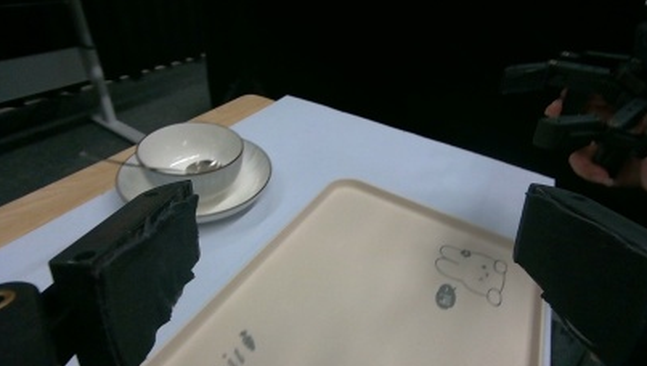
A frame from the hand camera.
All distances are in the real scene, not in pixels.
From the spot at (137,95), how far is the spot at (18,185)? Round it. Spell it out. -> ninety-one centimetres
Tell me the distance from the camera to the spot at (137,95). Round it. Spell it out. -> two hundred eleven centimetres
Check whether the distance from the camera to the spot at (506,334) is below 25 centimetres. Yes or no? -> no
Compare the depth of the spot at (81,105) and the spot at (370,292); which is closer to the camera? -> the spot at (370,292)
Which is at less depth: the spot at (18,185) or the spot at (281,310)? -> the spot at (281,310)
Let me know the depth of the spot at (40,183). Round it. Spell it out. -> one hundred forty centimetres
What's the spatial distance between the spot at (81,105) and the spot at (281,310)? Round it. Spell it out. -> two hundred sixteen centimetres
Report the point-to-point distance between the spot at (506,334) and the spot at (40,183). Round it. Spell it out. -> one hundred seventy-one centimetres
